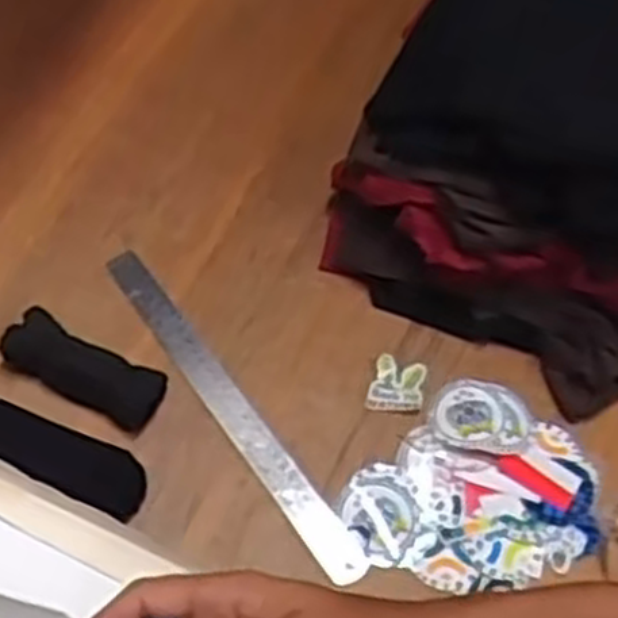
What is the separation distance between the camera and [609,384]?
2.706 ft

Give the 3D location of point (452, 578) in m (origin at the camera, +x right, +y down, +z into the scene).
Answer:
(0.102, 0.192, 0.752)

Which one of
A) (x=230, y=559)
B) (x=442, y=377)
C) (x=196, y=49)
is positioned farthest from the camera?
(x=196, y=49)

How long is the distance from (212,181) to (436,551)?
1.183 feet

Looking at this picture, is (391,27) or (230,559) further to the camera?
(391,27)

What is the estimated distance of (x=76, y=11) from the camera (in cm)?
100.5

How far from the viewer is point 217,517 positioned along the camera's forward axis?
77.1cm

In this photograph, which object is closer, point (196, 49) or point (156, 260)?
point (156, 260)

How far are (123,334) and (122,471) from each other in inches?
4.75

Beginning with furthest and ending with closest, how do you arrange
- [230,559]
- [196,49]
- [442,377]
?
[196,49] > [442,377] > [230,559]

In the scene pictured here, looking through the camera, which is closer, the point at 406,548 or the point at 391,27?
the point at 406,548

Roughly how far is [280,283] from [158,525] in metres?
0.22

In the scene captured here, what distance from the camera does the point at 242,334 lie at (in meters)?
0.83

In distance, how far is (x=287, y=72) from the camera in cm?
98.5

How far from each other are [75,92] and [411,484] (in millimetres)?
464

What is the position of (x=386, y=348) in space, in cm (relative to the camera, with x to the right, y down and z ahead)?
(6.1, 3.2, 85.9)

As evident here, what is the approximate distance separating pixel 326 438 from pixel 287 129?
295mm

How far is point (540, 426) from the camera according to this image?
81.8 centimetres

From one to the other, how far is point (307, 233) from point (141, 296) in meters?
0.15

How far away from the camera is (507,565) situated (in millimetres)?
761

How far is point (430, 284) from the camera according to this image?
33.39 inches

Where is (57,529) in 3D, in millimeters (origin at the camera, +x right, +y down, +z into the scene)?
(-140, 123, 577)

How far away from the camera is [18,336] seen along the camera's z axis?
80.0 centimetres
